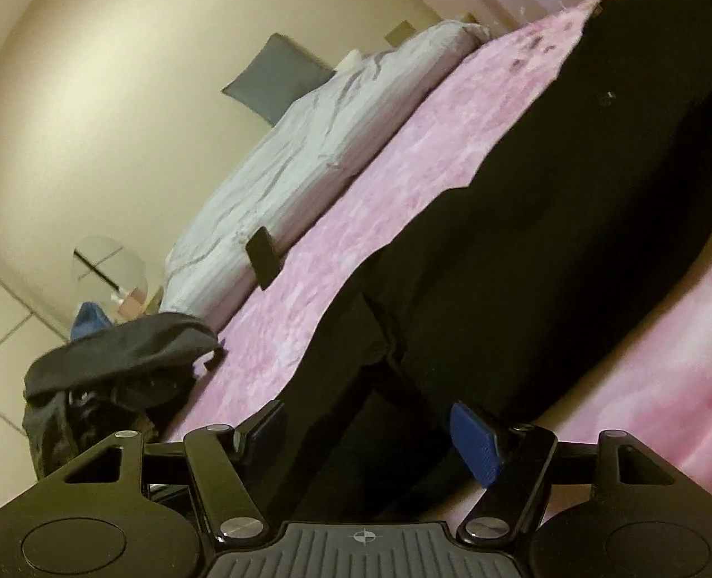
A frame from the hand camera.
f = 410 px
pixel <253, 226> camera range:
105 centimeters
pixel <368, 189> depth from viewpoint:
79 centimeters
pixel <557, 552> distance from pixel <453, 6>:
211 centimeters
further back: pixel <360, 188> or pixel <453, 6>:
pixel <453, 6>
